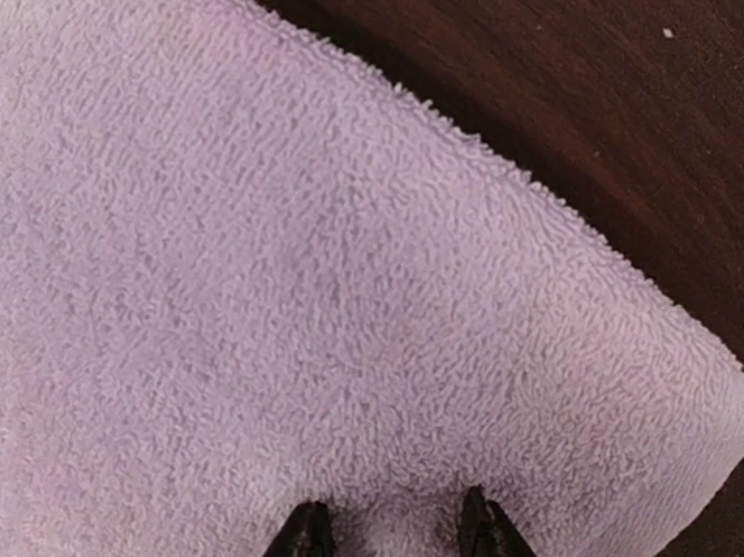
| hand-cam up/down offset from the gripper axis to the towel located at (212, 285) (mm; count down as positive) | -44 |
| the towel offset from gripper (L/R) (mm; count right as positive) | -33 |
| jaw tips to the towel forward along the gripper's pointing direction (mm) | 17 |
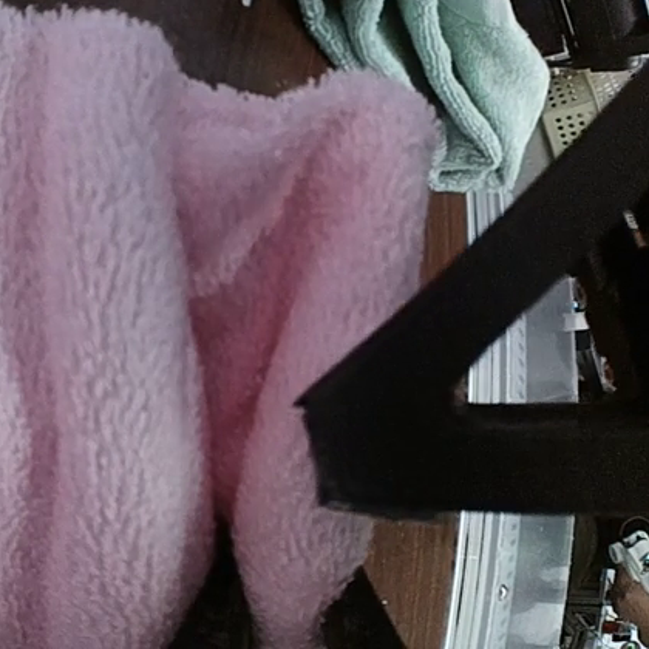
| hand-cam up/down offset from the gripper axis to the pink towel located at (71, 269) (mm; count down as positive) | -64 |
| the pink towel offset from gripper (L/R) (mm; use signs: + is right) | -27 |
